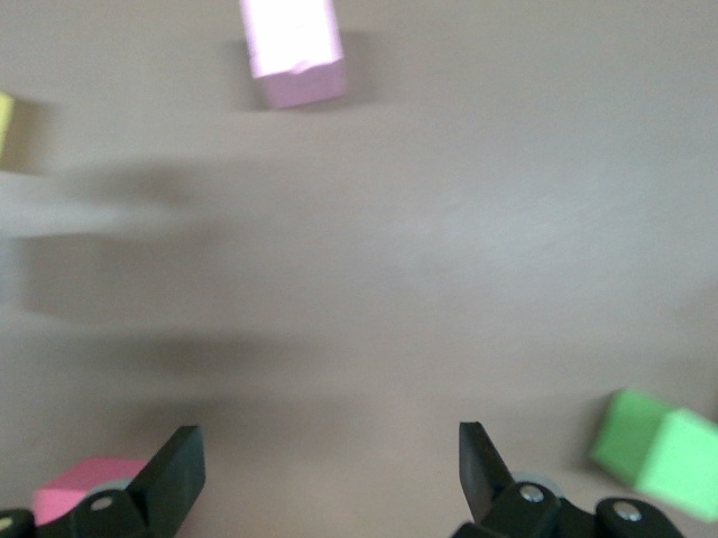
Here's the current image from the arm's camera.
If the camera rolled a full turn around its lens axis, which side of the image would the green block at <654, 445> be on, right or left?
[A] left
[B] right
B

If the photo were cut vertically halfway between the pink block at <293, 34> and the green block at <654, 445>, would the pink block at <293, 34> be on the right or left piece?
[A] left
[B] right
A

